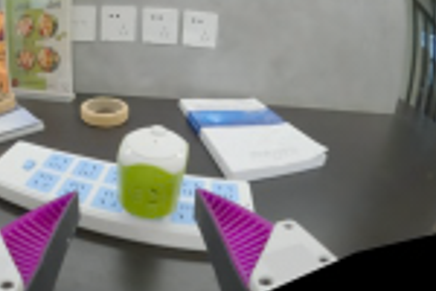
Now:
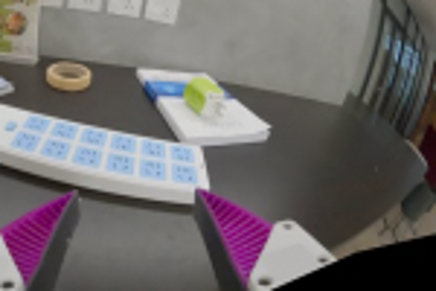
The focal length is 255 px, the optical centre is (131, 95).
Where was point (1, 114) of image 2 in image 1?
[21, 153]
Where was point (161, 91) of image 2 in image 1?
[205, 121]
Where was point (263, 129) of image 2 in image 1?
[319, 153]
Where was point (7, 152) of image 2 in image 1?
[22, 193]
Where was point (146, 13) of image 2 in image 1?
[184, 38]
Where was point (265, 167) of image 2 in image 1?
[323, 196]
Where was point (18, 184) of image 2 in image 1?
hidden
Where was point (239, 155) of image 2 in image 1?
[294, 186]
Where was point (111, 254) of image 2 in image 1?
out of view
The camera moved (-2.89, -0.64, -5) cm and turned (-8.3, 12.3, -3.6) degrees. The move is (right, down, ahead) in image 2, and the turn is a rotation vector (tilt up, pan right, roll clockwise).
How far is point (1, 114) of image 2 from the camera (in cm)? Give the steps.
In image 1: (21, 153)
Lens distortion: too large to triangulate
Estimated depth ≈ 34.0 cm
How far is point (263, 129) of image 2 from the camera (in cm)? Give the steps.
In image 1: (319, 153)
Lens distortion: too large to triangulate
Estimated depth ≈ 47.3 cm
